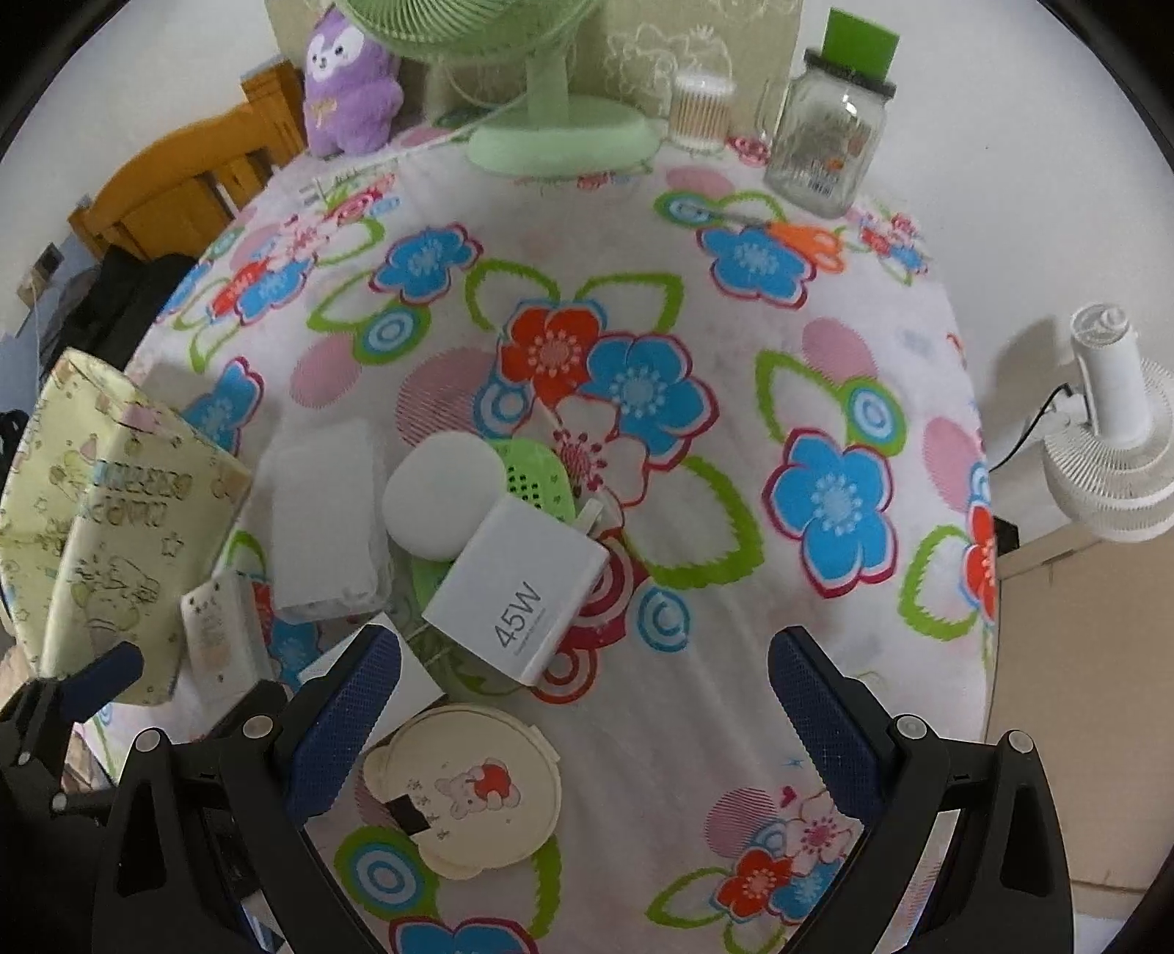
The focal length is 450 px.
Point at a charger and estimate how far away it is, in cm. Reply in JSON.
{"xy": [514, 588], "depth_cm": 15.3}
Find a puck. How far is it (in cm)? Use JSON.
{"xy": [441, 492], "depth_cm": 17.6}
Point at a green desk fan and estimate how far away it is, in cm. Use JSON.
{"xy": [558, 125], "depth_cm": 29.3}
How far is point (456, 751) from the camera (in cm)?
15.4
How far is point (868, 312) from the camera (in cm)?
24.3
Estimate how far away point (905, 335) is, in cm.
23.8
